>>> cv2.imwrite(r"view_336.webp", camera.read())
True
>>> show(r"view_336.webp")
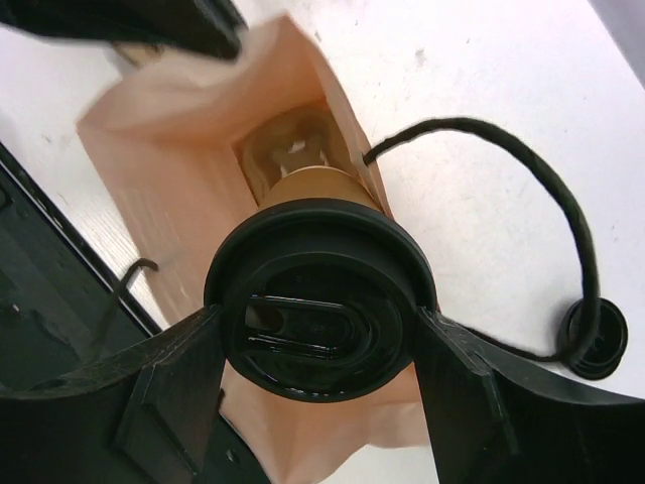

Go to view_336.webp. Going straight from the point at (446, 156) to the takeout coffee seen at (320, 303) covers 412 mm.
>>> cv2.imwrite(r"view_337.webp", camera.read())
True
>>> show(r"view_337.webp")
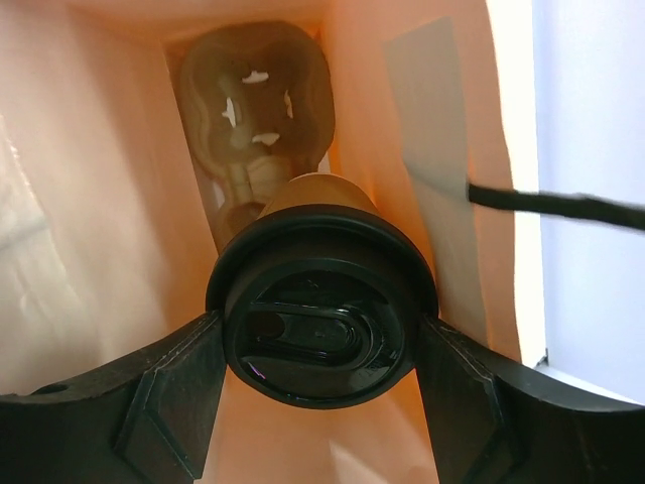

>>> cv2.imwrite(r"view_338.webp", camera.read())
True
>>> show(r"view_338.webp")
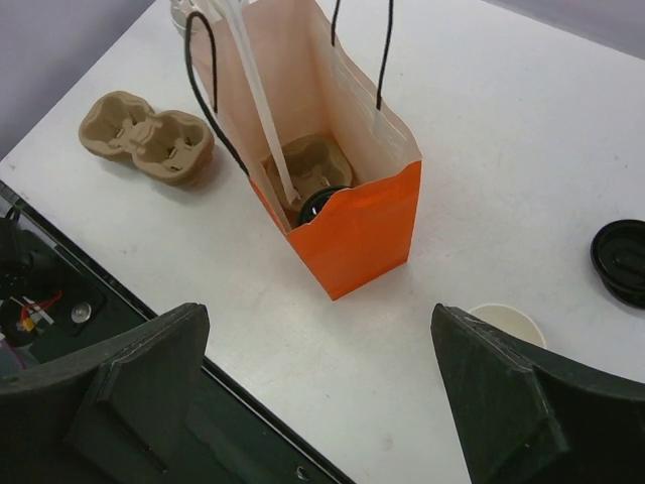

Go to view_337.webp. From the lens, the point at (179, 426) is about 85 mm away.
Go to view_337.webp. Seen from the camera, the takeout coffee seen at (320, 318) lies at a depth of 140 mm.
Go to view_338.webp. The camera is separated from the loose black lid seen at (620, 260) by 461 mm.
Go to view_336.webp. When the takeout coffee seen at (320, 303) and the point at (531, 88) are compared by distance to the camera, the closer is the takeout coffee seen at (320, 303).
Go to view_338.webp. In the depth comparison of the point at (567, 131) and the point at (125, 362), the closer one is the point at (125, 362).
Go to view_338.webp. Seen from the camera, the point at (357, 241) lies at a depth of 356 mm.
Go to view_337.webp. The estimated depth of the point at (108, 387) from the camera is 66 mm.
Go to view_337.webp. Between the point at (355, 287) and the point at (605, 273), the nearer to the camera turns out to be the point at (355, 287).
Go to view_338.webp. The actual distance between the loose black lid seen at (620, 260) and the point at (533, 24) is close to 392 mm.
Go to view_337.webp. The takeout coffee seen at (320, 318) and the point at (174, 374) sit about 64 mm from each other.
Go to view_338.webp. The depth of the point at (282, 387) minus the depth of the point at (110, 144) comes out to -112 mm.
